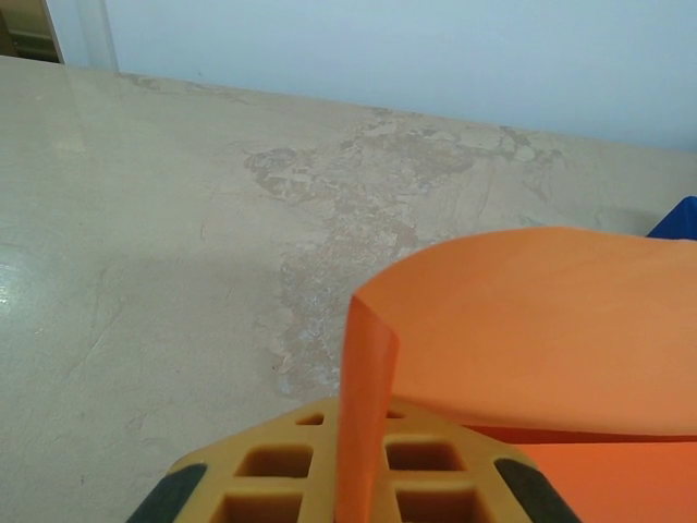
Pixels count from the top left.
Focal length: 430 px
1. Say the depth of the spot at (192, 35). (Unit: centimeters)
50.3
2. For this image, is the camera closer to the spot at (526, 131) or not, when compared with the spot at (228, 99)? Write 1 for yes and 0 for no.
0
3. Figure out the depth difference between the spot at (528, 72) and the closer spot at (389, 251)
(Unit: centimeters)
20.3
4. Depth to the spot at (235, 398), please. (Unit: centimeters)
24.9
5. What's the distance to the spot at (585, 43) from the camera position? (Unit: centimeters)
53.6
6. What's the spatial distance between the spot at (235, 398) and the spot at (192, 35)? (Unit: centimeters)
44.8
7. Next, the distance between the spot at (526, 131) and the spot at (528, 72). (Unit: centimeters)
8.0
